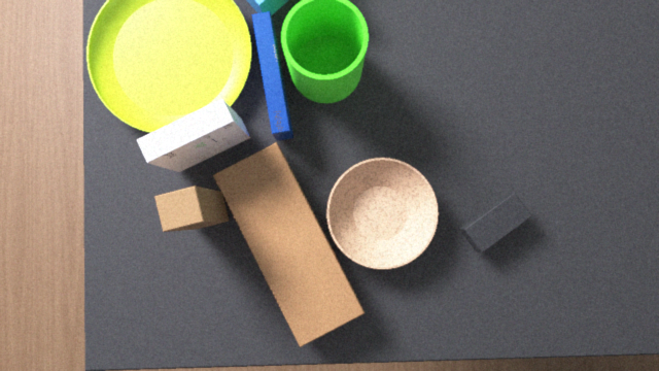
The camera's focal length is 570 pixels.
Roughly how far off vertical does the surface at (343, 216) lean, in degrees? 51°
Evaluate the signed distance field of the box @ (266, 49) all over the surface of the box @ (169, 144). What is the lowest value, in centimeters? 2.7 cm
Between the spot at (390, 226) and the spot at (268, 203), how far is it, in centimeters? 12.8 cm
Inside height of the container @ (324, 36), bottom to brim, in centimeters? 10.2 cm
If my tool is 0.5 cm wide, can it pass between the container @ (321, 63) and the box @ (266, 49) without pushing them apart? Yes
